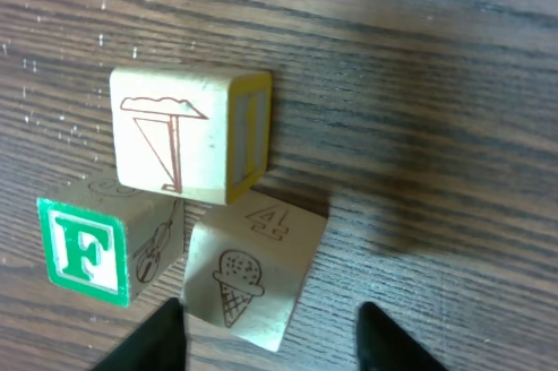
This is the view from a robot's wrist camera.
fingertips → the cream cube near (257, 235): 2.3 cm.
